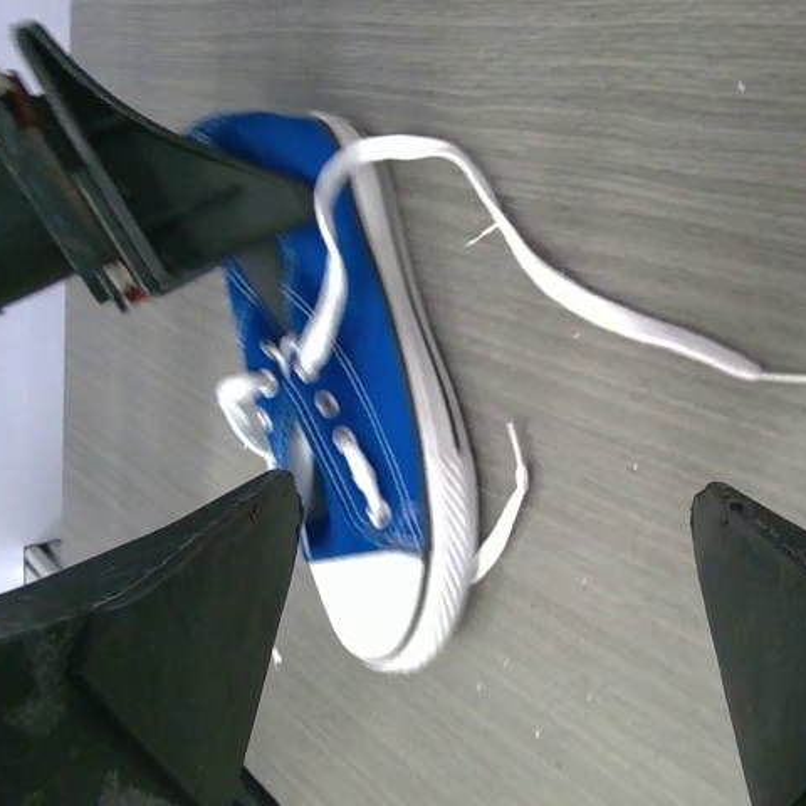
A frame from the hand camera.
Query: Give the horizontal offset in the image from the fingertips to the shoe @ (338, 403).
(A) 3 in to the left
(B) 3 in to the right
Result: A
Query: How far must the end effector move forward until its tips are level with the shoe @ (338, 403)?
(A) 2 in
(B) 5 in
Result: B
